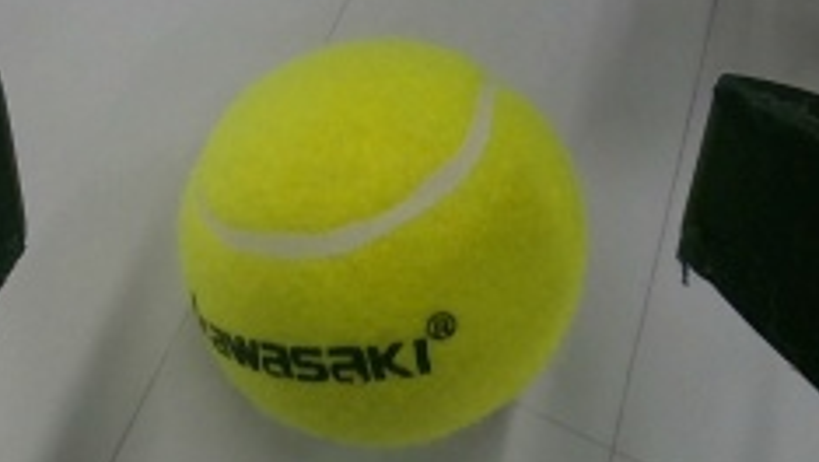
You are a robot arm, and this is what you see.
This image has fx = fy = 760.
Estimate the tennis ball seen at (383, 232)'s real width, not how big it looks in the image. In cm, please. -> 6.1 centimetres
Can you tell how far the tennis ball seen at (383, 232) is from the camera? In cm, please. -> 10.0 centimetres
